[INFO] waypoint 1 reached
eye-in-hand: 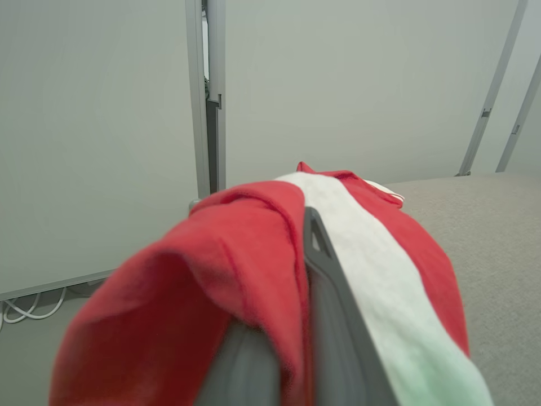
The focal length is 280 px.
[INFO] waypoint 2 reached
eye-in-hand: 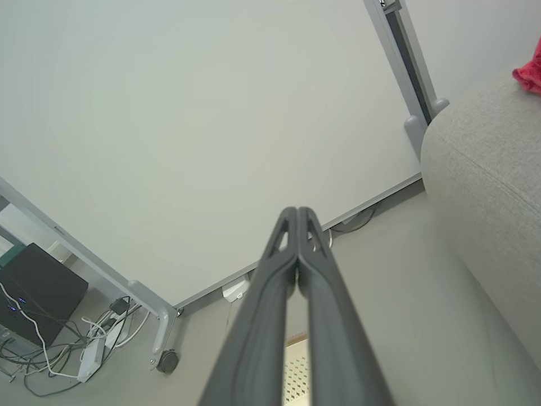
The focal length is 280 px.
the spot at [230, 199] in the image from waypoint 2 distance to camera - 75.7 centimetres
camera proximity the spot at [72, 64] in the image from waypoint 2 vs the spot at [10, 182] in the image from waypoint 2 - The spot at [72, 64] in the image from waypoint 2
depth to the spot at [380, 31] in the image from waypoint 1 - 69.6 centimetres
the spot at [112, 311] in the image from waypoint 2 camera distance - 134.3 centimetres
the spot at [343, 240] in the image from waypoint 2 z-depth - 81.6 centimetres
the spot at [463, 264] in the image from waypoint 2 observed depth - 54.0 centimetres
